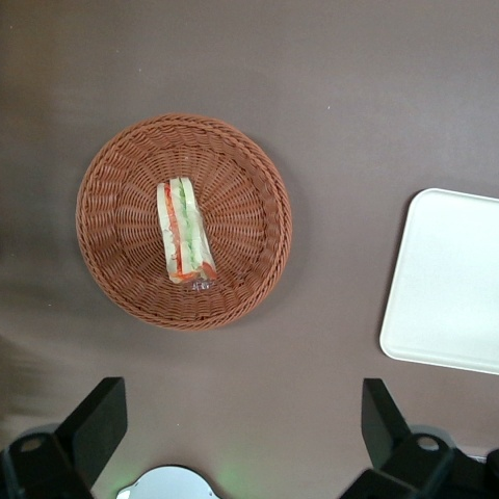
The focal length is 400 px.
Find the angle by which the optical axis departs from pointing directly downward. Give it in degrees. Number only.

12

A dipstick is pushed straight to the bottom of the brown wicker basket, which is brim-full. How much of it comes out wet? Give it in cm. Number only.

4

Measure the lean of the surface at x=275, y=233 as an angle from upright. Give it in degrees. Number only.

31

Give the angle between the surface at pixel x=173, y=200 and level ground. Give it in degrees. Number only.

42

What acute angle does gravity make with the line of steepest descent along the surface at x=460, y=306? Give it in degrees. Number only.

89

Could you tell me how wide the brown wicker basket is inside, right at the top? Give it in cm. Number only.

27

